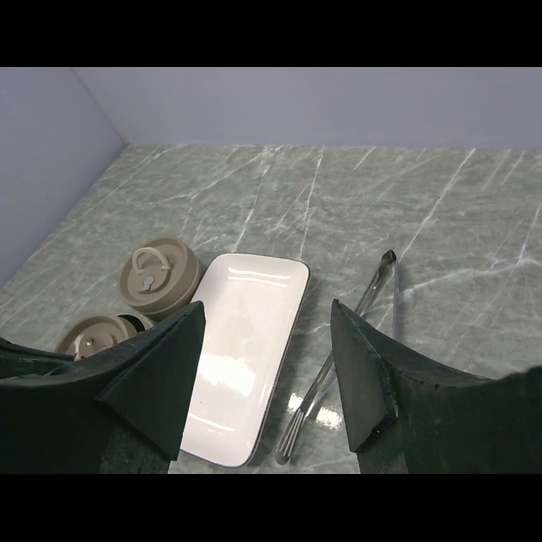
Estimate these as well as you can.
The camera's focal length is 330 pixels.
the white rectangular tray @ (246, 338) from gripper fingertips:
11.1 in
